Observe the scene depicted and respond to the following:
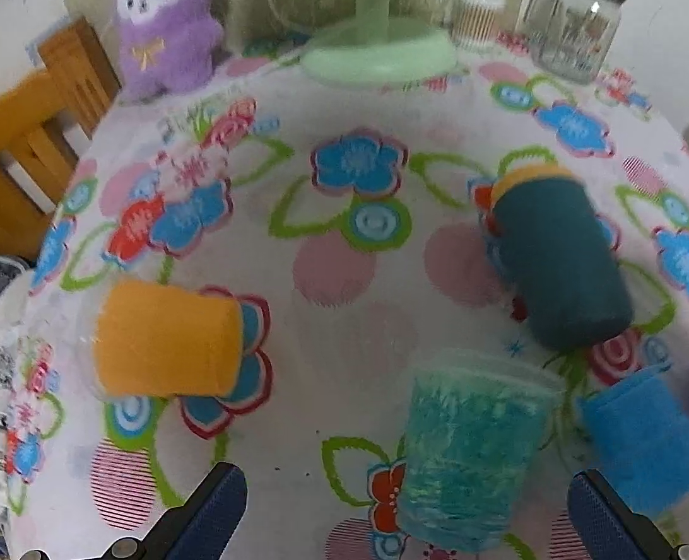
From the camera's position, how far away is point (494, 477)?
0.132m

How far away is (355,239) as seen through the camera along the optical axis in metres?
0.261

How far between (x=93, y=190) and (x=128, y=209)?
0.079m

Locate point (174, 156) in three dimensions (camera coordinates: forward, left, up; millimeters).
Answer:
(337, 165, 124)

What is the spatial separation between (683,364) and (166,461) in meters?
0.355

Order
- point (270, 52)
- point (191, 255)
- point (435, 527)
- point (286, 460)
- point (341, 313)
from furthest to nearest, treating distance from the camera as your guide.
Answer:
point (270, 52) > point (191, 255) > point (341, 313) > point (286, 460) > point (435, 527)

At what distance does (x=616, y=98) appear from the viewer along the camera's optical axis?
35.5 cm

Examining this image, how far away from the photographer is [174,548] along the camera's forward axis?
0.064 meters

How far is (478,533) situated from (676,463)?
0.103 m

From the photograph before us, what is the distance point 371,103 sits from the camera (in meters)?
0.344

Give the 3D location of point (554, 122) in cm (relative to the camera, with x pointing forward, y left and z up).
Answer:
(32.2, -19.6, 16.7)

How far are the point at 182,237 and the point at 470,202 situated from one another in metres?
0.217

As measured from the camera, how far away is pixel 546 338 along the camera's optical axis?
0.191 metres

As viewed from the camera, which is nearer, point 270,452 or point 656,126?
point 270,452

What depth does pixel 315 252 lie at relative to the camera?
0.852 feet

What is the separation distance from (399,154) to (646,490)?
285 millimetres

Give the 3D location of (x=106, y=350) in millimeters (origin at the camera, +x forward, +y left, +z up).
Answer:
(170, 123, -29)

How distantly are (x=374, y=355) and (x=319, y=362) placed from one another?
32 mm

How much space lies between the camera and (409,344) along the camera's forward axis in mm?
221

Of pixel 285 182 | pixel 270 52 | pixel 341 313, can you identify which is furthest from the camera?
pixel 270 52

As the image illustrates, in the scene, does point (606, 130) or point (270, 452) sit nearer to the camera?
point (270, 452)

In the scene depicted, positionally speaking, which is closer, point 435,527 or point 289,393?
point 435,527

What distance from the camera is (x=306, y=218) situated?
27.6 centimetres
